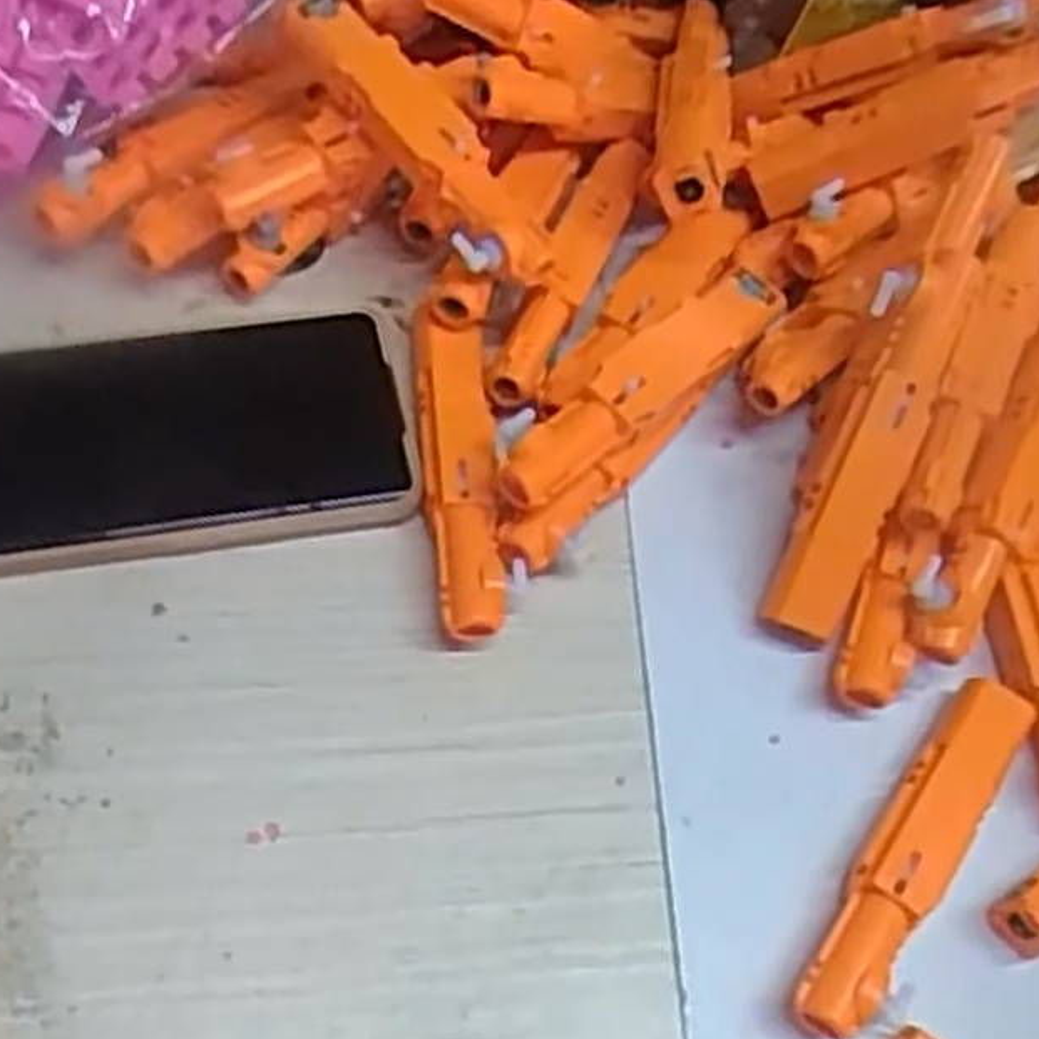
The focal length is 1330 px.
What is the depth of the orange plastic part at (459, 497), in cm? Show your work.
Edges: (444, 323), (471, 646)
True size: about 10.1 cm
Size in pixels = sqrt((471 - 444)^2 + (646 - 323)^2) = 324 px
Depth = focal length * true size / size in pixels = 1330 * 10.1 / 324 = 41.5 cm
